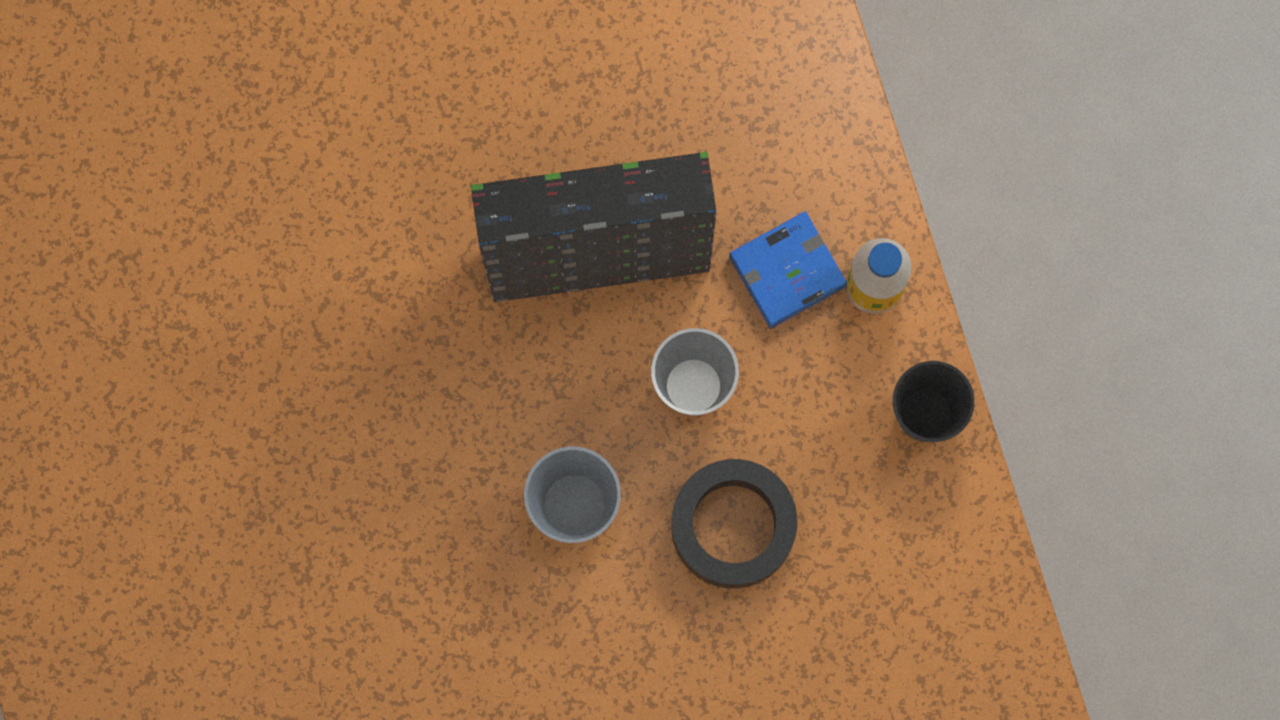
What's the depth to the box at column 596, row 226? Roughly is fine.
About 2.8 meters

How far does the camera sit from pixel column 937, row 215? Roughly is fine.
About 3.8 meters

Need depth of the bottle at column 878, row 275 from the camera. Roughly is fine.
About 2.9 meters

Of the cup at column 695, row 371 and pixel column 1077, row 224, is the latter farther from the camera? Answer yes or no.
Yes

